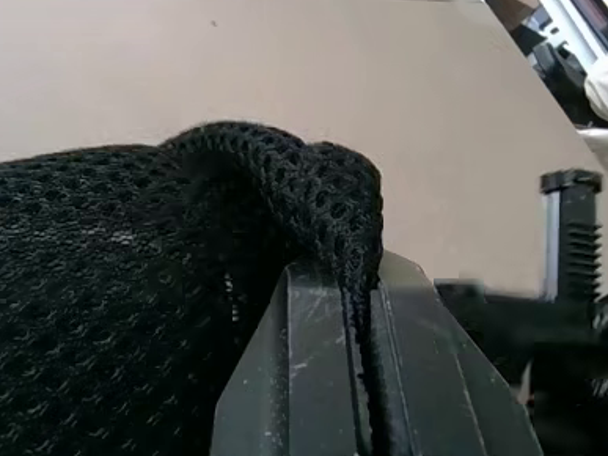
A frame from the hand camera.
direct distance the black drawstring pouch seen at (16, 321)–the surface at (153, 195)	3.1 centimeters
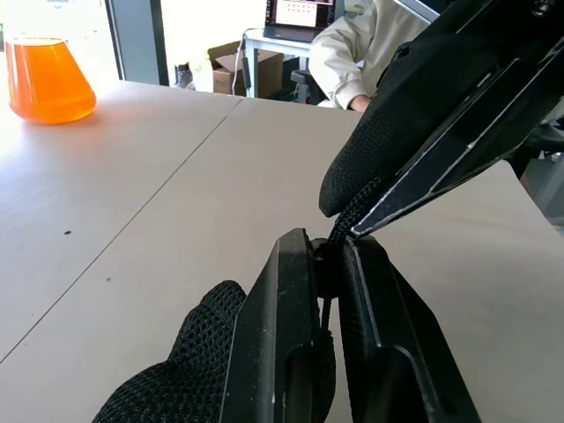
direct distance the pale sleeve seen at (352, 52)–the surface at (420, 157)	97.5 centimeters
